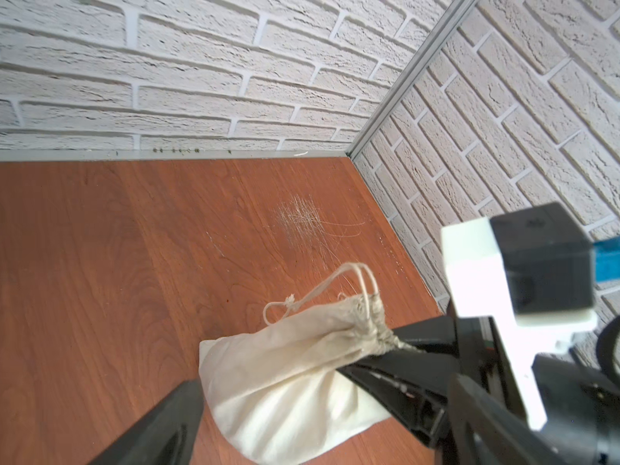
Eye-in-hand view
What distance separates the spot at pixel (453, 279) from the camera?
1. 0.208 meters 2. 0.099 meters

2

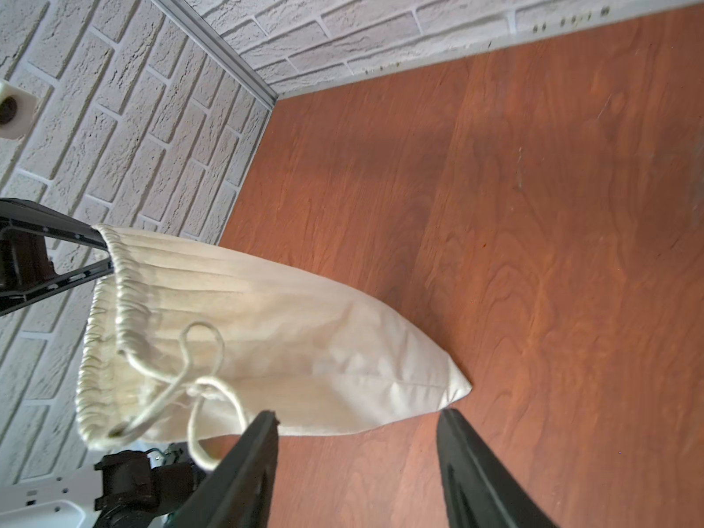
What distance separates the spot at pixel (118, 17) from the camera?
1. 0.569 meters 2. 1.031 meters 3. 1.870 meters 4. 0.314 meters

1

